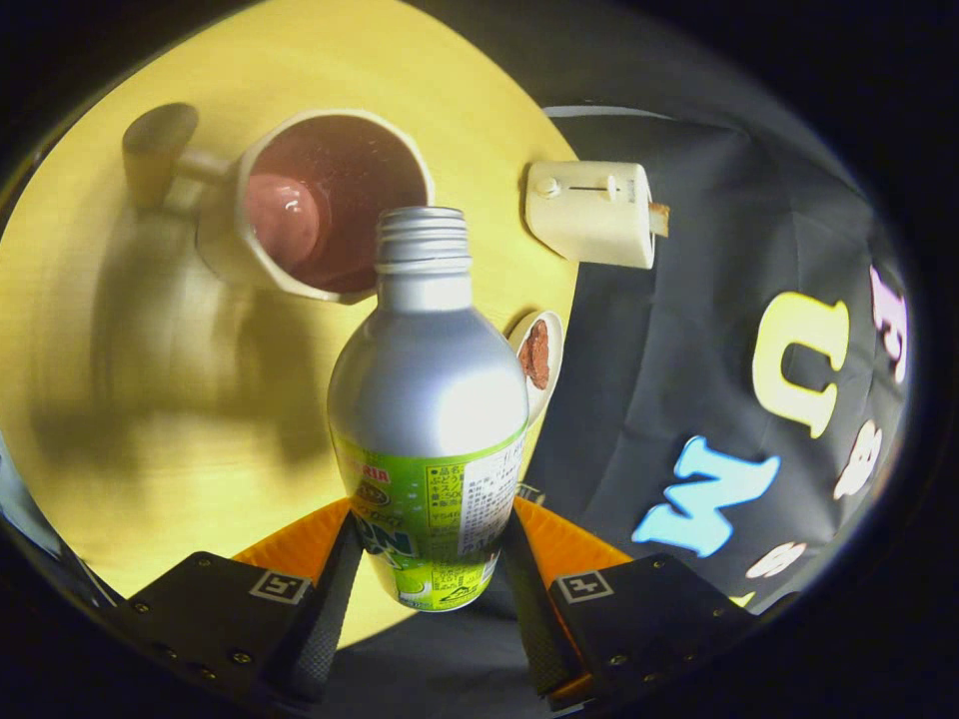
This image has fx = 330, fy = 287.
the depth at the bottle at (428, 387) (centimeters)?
7.7 cm
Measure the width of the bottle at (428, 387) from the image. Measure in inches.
2.2 in
